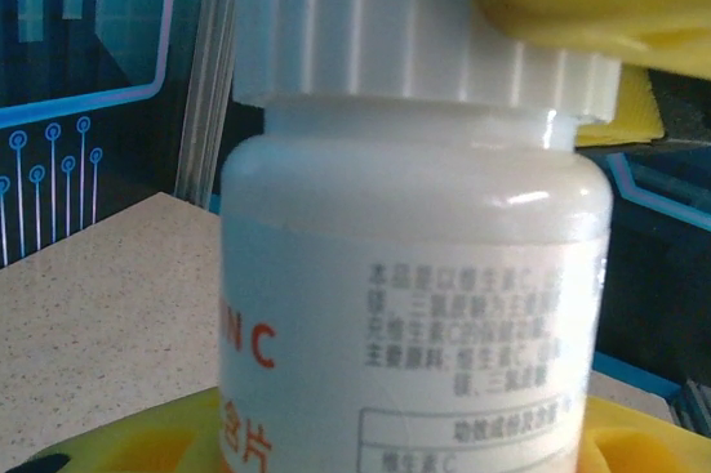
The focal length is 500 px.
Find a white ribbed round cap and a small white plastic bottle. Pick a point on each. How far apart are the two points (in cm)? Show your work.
White ribbed round cap: at (382, 22), depth ≈ 4.5 cm
Small white plastic bottle: at (408, 237), depth ≈ 4.6 cm
Offset in the image plane ≈ 2.0 cm
Depth offset = 4.6 − 4.5 = 0.1 cm
Total distance = √(offset in the image plane² + depth offset²) = √(2.0² + 0.1²) = 2.0 cm
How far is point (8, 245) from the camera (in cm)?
46.9
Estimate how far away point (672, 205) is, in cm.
58.1
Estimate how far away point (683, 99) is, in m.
0.094
